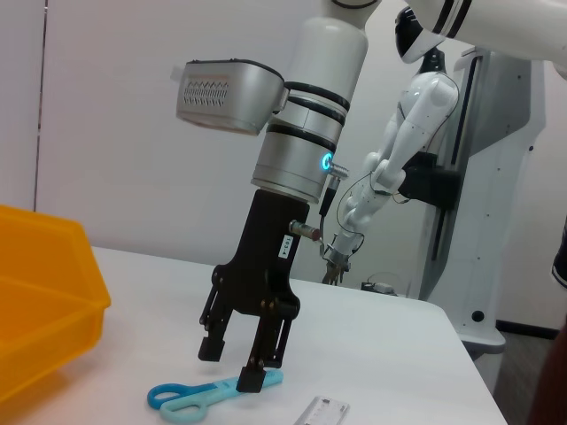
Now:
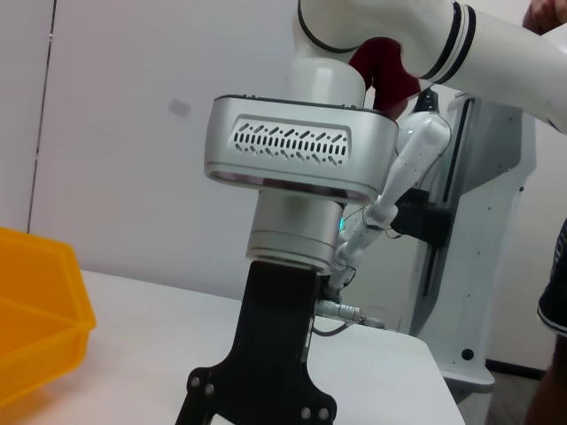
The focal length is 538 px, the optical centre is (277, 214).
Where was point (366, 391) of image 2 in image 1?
[386, 360]
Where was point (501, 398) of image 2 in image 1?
[512, 359]
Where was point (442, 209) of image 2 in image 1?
[450, 172]
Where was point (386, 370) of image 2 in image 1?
[404, 338]
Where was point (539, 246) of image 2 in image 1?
[547, 206]
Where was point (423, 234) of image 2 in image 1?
[431, 197]
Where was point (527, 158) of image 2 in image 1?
[537, 116]
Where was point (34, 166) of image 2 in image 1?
[37, 141]
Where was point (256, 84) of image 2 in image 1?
[261, 48]
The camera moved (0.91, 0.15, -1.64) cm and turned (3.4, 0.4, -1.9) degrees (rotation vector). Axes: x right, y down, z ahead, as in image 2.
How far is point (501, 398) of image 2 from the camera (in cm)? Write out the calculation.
Same point in image 1: (512, 359)
Lens distortion: small
Without the rotation = (512, 359) rotated by (-3.4, -0.4, 1.9) degrees = (506, 401)
Shift in x = 506 - 501 = 5 px, too small to triangulate
Depth ≈ 253.0 cm
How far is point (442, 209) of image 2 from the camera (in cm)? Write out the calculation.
Same point in image 1: (450, 172)
Lens distortion: small
Without the rotation = (450, 172) rotated by (-3.4, -0.4, 1.9) degrees = (446, 210)
Shift in x = 446 - 442 = 4 px, too small to triangulate
Depth ≈ 195.6 cm
